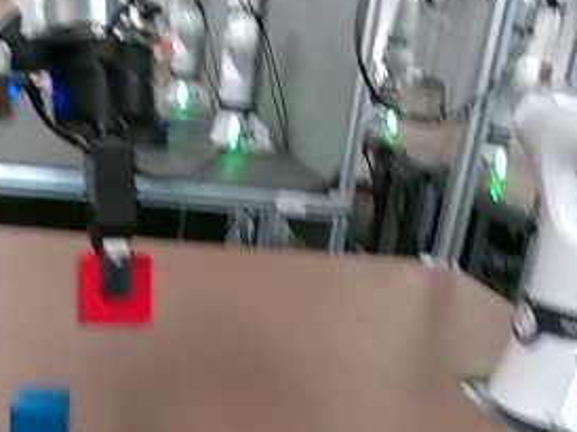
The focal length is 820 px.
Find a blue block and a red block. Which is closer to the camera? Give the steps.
Blue block: at (41, 411), depth ≈ 76.7 cm
Red block: at (133, 310), depth ≈ 66.1 cm
Compare the depths: 66.1 < 76.7
Closer: red block
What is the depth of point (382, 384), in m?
1.061
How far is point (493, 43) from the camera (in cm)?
165.8
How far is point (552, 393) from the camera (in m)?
0.992
